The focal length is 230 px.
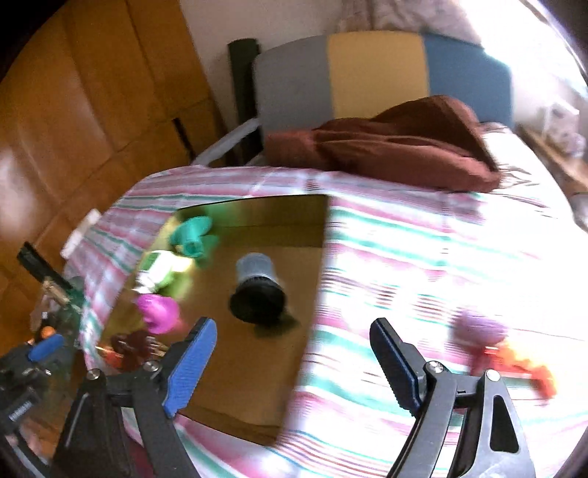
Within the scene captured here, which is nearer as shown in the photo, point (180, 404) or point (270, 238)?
point (180, 404)

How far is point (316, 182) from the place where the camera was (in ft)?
1.312

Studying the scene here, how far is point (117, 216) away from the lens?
612 millimetres

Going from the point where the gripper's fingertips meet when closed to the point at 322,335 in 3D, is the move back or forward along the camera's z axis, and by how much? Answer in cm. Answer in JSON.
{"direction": "forward", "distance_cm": 8.9}

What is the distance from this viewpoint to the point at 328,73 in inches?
26.02

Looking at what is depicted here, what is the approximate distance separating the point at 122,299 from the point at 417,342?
376 millimetres

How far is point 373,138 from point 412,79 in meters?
0.512

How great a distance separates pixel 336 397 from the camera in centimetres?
17.5

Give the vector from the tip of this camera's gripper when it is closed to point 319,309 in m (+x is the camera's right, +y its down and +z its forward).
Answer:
(0.028, 0.020, 0.109)

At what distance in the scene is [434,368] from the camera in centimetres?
6.4

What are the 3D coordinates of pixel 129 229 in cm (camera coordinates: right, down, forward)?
(-43.8, -7.5, 48.9)

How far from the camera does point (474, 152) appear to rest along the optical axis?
280mm

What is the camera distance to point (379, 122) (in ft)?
1.553

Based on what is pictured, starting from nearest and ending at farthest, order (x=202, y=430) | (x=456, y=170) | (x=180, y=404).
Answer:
(x=180, y=404) < (x=202, y=430) < (x=456, y=170)

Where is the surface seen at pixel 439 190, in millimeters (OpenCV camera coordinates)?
(256, -116, 321)

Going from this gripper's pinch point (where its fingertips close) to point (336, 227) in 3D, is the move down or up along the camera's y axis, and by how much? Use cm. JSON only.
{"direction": "up", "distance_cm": 7.8}

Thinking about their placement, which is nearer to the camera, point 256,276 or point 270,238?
point 256,276

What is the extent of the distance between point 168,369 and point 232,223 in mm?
311

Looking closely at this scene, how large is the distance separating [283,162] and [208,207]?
210mm

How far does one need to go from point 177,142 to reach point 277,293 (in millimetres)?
1271

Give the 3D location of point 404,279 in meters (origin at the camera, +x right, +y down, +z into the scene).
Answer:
(0.131, 0.027, 0.240)

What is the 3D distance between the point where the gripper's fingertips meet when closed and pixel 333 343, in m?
0.103

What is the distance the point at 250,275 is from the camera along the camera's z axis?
0.221 metres

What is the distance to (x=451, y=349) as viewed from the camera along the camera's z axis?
0.175 meters

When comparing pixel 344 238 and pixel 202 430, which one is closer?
pixel 202 430

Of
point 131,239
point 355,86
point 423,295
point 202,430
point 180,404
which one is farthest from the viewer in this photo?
point 355,86

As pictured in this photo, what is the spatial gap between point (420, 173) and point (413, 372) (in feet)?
1.176
